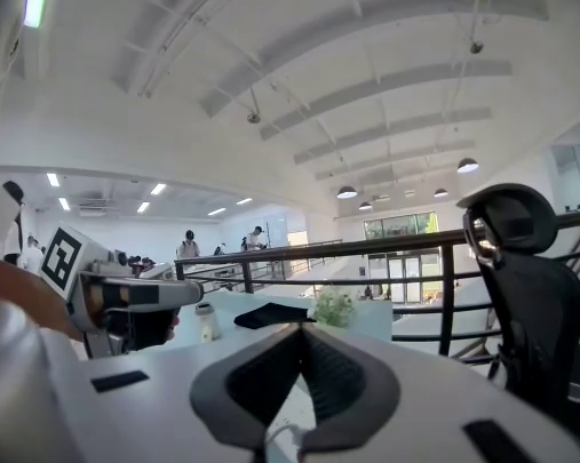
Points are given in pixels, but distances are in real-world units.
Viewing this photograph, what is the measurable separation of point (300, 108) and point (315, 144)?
139.8cm

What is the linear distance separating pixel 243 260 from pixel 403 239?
119.7 cm

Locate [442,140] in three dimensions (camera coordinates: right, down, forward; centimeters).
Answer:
(418.4, -261.4, 347.7)

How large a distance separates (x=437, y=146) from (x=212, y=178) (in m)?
5.85

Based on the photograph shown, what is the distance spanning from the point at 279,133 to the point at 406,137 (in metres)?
3.33

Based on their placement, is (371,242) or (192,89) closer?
(371,242)

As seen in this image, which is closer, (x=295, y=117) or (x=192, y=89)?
(x=192, y=89)

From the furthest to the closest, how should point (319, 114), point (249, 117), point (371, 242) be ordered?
1. point (319, 114)
2. point (249, 117)
3. point (371, 242)

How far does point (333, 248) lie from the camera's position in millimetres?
990

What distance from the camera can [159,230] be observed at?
4.94 m

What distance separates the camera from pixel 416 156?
4175 mm

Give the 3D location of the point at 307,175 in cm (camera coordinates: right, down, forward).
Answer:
(54.0, -181.5, 542.5)

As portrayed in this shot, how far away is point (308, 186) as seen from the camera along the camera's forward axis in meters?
5.44

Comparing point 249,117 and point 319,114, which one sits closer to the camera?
point 249,117

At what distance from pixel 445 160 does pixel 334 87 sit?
14.619 ft

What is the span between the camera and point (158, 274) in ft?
5.74

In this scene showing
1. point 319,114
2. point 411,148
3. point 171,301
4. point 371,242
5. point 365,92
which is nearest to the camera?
point 171,301

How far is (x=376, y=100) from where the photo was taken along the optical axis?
278.1 centimetres

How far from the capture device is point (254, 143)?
3857 millimetres

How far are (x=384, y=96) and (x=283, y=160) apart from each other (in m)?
2.92

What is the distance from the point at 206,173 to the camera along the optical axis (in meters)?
2.94

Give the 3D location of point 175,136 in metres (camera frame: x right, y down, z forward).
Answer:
(-1.953, -1.602, 2.470)

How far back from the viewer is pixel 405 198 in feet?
17.53
